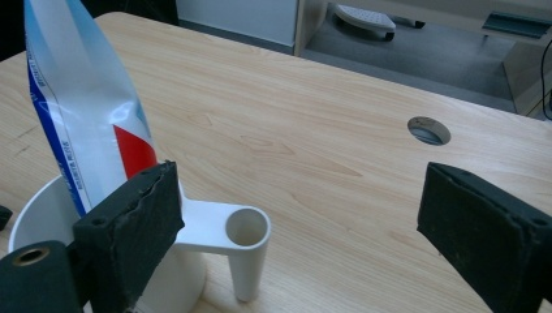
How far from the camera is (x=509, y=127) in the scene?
1.147ft

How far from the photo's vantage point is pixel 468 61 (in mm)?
1685

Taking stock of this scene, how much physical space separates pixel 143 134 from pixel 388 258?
0.203m

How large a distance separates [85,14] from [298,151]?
223 mm

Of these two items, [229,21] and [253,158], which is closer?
[253,158]

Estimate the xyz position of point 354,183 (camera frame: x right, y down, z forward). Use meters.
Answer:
(0.078, 0.026, 0.278)

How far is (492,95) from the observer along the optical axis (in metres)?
1.467

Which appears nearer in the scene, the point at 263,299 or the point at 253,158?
the point at 263,299

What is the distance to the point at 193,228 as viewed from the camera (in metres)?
0.128

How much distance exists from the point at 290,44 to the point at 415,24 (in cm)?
105.1

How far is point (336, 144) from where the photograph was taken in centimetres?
31.3

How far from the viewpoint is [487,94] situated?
1.470 metres

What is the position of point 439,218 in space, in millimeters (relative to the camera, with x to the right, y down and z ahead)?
(50, 19, 85)

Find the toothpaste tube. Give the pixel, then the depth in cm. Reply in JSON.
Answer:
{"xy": [78, 103], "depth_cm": 12.0}

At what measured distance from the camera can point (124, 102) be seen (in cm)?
12.8

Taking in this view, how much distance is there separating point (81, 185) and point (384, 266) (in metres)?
0.213

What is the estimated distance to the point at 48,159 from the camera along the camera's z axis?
0.902 feet

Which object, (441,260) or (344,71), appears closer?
(441,260)
